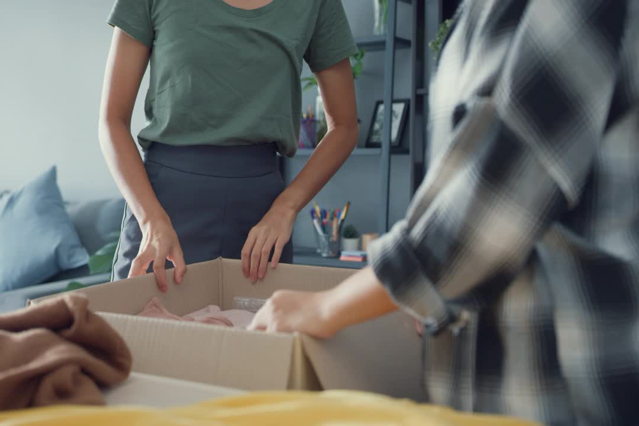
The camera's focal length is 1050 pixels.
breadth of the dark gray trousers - 1.1 feet
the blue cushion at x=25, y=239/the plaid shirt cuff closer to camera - the plaid shirt cuff
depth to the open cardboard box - 4.4 feet
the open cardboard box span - 1.7 feet
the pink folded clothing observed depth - 6.0 feet
